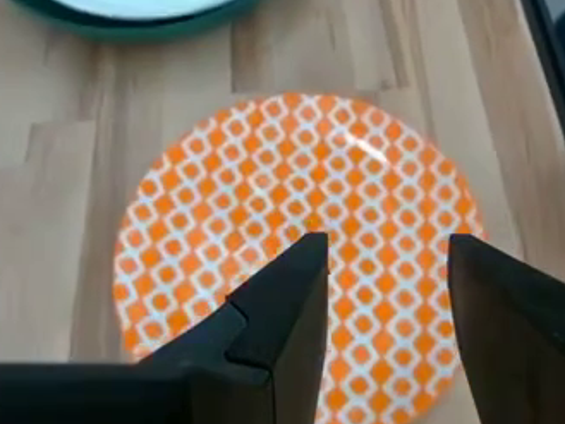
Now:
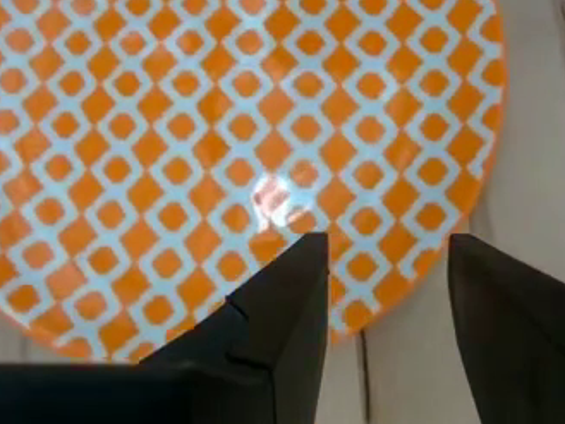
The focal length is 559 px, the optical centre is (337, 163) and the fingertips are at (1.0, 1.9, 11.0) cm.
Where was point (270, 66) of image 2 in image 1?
[343, 253]
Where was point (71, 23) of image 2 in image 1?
[213, 212]
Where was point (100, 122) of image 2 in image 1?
[230, 279]
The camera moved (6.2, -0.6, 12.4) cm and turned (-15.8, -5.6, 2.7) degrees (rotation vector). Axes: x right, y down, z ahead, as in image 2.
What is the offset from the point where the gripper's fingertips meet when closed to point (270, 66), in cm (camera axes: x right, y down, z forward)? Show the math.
Same point in image 1: (343, 253)
Lens distortion: small
Without the rotation = (343, 253) rotated by (15.8, 5.6, -2.7) degrees = (399, 96)
Disparity in x = 399 - 270 = 129 px
Pixels from centre = 399 - 337 = 62 px
Depth = (focal length · move right - pixels from centre · move ahead) / disparity = (559 · 6.2 - 62 · 12.4) / 129 = (3465.8 - 768.8) / 129 = 2697 / 129 = 20.9 cm
Right of the camera = (x - centre x) · depth / focal length = (270 - 337) · 20.9 / 559 = -2.5 cm
Down from the camera = (y - centre y) · depth / focal length = (66 - 163) · 20.9 / 559 = -3.6 cm
From the fingertips = (right, down, depth) - fingertips = (-2.5, -3.6, 20.9) - (1.0, 1.9, 11.0) = (-3.5, -5.5, 9.9) cm
Would closing now pinch that exact spot? no
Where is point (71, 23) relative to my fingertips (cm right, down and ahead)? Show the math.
Same point in image 1: (213, 212)
Lens distortion: small
Without the rotation = (213, 212) rotated by (15.8, 5.6, -2.7) degrees = (267, 61)
Disparity in x = 267 - 71 = 196 px
Pixels from centre = 267 - 337 = -70 px
Depth = (focal length · move right - pixels from centre · move ahead) / disparity = (559 · 6.2 - (-70) · 12.4) / 196 = (3465.8 - (-868)) / 196 = 4333.8 / 196 = 22.1 cm
Right of the camera = (x - centre x) · depth / focal length = (71 - 337) · 22.1 / 559 = -10.5 cm
Down from the camera = (y - centre y) · depth / focal length = (23 - 163) · 22.1 / 559 = -5.5 cm
From the fingertips = (right, down, depth) - fingertips = (-10.5, -5.5, 22.1) - (1.0, 1.9, 11.0) = (-11.5, -7.4, 11.1) cm
Would closing now pinch that exact spot? no
